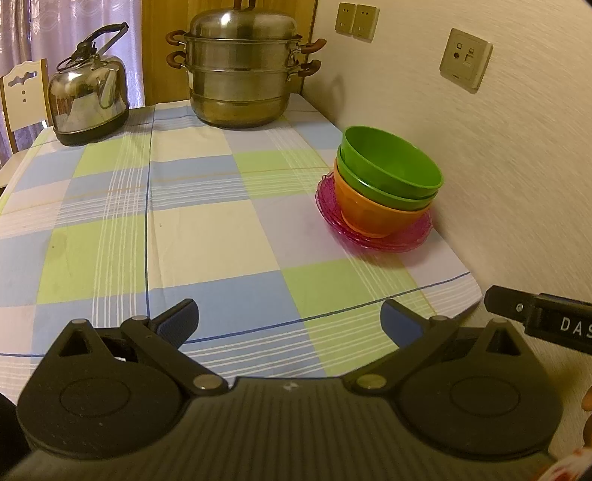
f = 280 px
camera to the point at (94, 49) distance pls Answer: 439 millimetres.
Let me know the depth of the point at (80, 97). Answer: 429 millimetres.
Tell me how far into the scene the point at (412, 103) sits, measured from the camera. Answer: 451 millimetres.
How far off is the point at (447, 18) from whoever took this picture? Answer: 302 millimetres.
